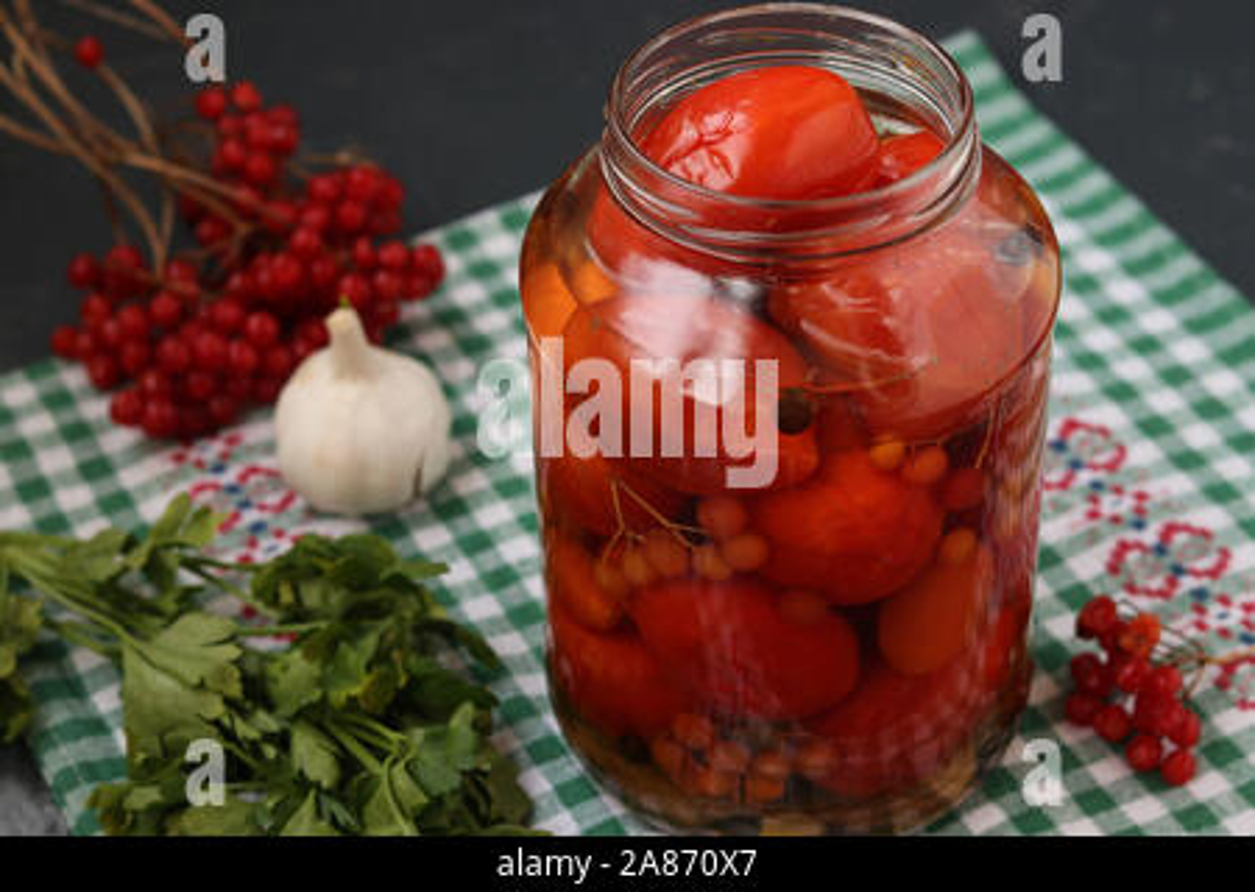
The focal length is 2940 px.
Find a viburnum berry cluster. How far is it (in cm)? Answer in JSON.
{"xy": [244, 280], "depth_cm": 80.2}
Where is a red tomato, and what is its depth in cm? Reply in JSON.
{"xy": [746, 157], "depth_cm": 60.2}
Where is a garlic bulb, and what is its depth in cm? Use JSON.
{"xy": [361, 425], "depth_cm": 76.0}
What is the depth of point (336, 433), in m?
0.758
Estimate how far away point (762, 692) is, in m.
0.644
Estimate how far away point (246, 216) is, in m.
0.836
